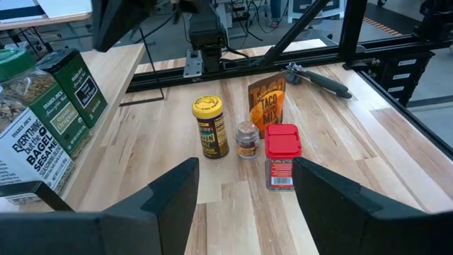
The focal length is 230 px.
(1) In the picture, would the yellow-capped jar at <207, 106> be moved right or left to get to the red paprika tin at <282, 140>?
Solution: Right.
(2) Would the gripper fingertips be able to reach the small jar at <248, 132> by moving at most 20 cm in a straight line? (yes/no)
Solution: No.
